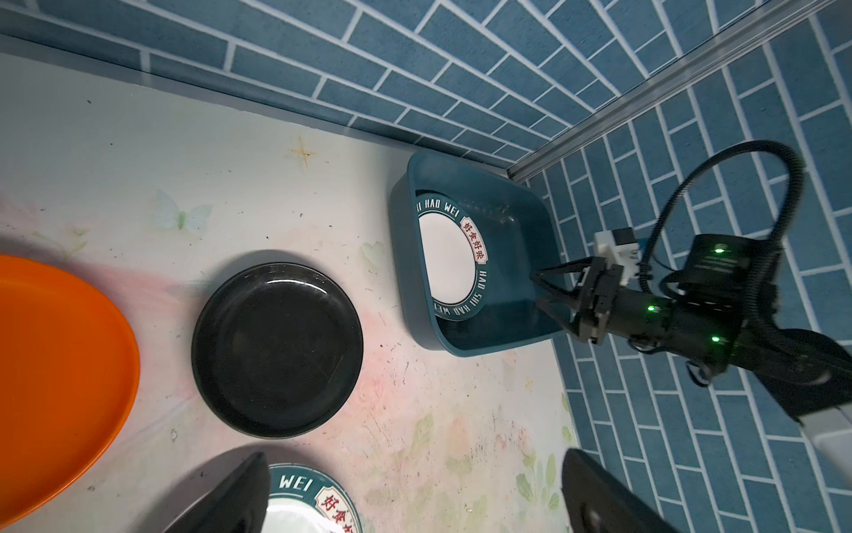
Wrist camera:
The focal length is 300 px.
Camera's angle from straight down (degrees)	44 degrees
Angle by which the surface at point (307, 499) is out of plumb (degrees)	65 degrees
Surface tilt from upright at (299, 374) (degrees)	87 degrees
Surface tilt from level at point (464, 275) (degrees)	5 degrees
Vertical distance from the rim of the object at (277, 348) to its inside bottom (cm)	1.1 cm
